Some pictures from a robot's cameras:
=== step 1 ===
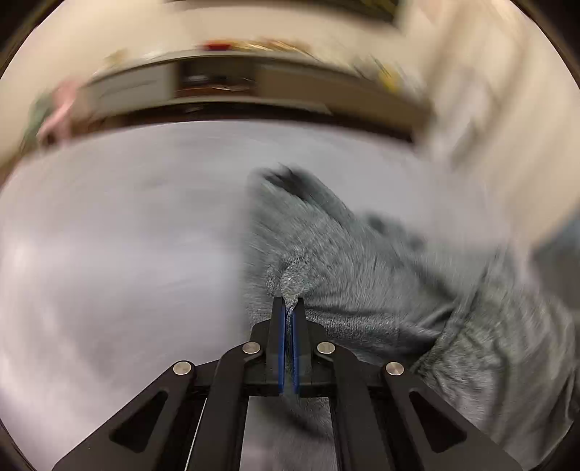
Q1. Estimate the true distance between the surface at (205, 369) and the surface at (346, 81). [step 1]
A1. approximately 1297 millimeters

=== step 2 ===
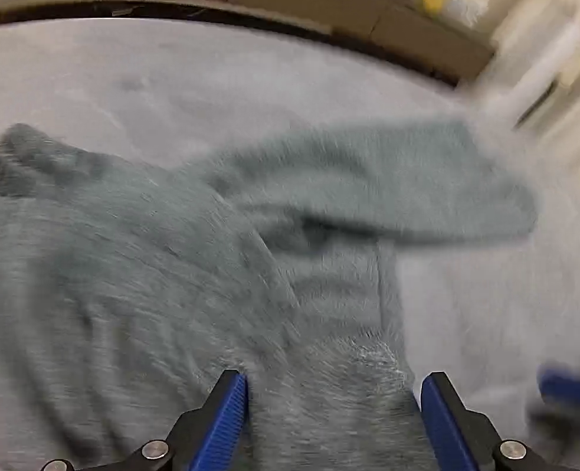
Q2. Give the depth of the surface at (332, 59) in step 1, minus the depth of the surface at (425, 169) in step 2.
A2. 569 millimeters

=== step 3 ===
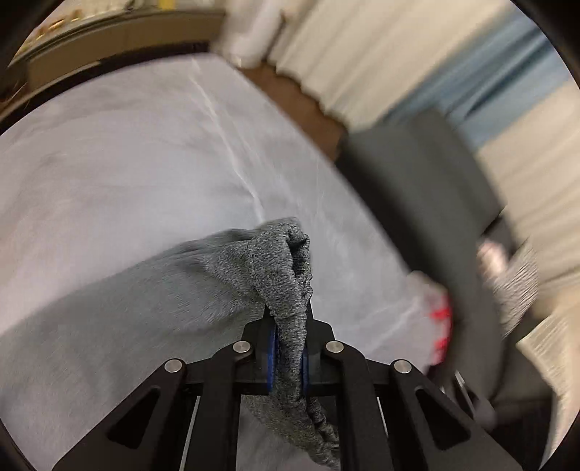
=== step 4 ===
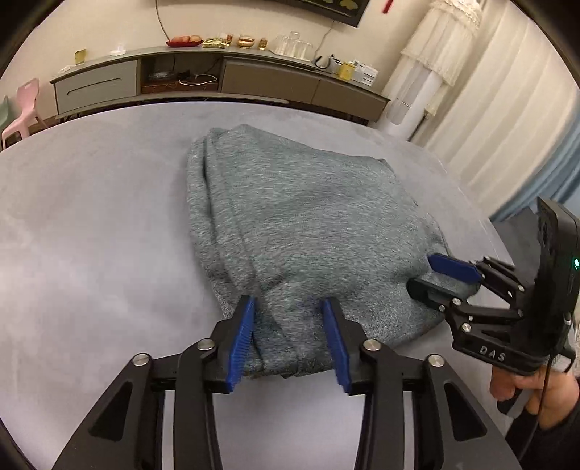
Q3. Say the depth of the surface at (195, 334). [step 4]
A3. approximately 141 millimeters

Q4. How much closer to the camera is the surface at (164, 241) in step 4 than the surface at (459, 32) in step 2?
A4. 1014 millimeters

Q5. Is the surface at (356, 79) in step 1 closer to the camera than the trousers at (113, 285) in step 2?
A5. nope

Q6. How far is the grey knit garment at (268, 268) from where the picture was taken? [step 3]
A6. approximately 101 millimeters

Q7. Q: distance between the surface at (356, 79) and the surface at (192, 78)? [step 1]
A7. approximately 896 millimeters

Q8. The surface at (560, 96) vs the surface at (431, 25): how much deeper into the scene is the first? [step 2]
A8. approximately 215 millimeters

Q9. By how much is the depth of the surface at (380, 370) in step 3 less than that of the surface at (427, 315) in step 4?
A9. 99 millimeters

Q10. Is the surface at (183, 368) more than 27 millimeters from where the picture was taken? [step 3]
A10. yep

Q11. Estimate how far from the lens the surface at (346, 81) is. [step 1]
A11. approximately 922 millimeters

